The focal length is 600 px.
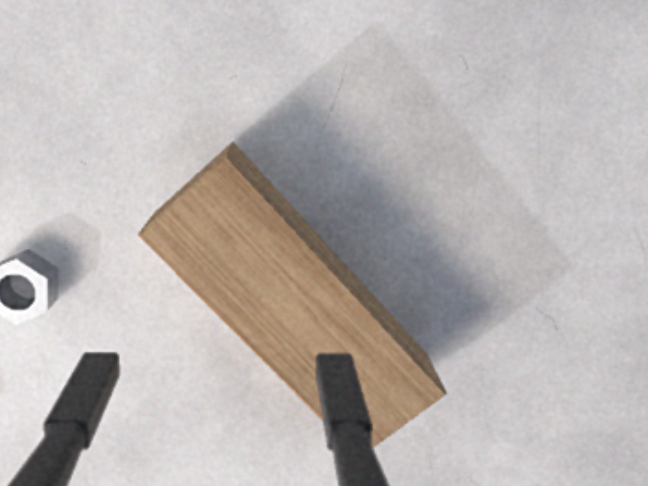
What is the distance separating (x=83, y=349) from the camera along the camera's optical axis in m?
0.331

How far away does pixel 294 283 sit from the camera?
0.283 meters

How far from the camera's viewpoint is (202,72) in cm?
29.1

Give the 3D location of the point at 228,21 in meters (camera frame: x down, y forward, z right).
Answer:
(-0.109, 0.285, -0.047)

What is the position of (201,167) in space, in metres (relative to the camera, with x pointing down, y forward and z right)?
(-0.039, 0.306, -0.065)

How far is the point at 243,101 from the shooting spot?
297 millimetres

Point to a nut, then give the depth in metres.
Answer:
(15, 301), 0.311 metres

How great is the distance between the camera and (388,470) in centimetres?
37.1

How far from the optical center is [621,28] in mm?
303

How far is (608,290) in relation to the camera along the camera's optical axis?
0.345 metres

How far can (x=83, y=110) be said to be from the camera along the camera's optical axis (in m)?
0.292

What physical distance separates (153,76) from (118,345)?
15.1 centimetres

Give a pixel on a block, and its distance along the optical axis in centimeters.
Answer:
(287, 290), 28.3 centimeters
